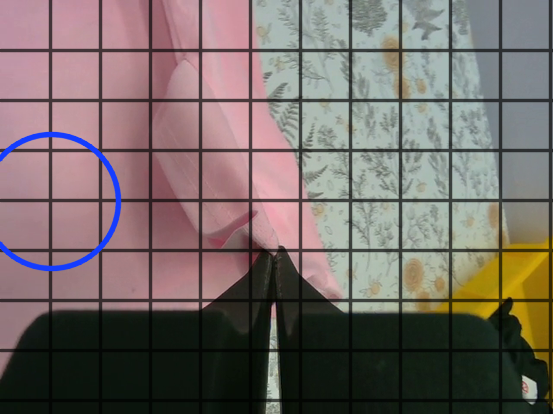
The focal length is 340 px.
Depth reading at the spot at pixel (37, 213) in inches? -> 8.5 inches
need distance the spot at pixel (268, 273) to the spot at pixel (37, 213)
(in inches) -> 7.3 inches
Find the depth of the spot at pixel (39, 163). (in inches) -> 8.6 inches
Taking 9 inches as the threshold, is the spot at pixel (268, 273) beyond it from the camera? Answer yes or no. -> No
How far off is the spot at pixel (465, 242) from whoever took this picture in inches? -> 18.3 inches
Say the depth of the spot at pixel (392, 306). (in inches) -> 15.2 inches
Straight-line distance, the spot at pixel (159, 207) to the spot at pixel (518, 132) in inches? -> 20.0 inches
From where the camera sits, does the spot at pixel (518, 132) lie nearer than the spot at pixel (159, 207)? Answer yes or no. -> No
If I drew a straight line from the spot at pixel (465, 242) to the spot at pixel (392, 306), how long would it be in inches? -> 6.5 inches
